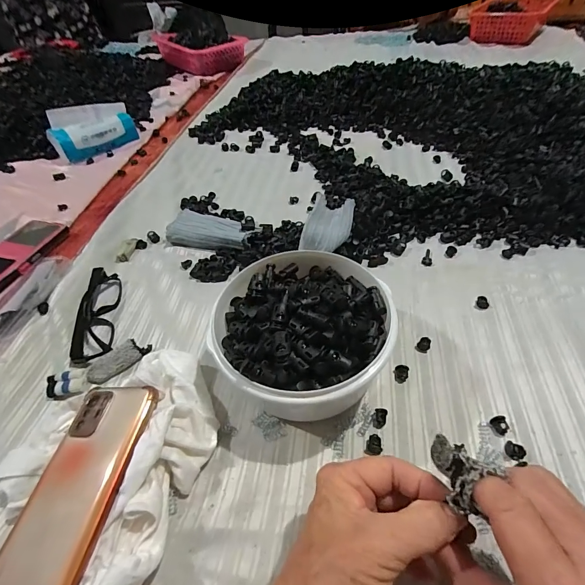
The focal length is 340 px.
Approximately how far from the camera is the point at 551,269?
1.336 feet

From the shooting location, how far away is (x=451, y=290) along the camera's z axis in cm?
40.0

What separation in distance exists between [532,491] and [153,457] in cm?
24.7

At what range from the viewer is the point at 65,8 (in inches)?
73.34

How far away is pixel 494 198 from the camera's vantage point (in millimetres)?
462

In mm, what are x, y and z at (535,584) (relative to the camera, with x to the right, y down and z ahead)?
(103, 124, 145)

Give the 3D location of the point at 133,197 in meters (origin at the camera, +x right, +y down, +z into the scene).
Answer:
(-0.272, -0.163, 0.586)

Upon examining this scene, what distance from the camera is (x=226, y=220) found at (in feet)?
1.626

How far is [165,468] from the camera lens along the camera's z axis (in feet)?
0.904

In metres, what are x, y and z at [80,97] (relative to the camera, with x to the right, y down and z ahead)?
(-0.515, -0.472, 0.830)

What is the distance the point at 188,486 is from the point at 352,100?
76.9 centimetres

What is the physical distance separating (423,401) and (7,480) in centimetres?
35.0

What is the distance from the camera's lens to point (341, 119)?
72.3cm

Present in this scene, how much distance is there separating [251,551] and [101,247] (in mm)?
416

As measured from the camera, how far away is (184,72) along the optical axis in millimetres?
1099

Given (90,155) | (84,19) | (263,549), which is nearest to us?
(263,549)

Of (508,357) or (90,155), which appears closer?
(508,357)

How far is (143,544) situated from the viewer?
9.30 inches

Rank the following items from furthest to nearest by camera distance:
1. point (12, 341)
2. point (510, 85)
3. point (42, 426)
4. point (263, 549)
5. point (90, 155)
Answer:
point (90, 155) → point (510, 85) → point (12, 341) → point (42, 426) → point (263, 549)

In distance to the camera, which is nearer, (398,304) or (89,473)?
(89,473)

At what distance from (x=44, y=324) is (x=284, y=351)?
1.015 ft

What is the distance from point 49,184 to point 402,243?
0.673 m
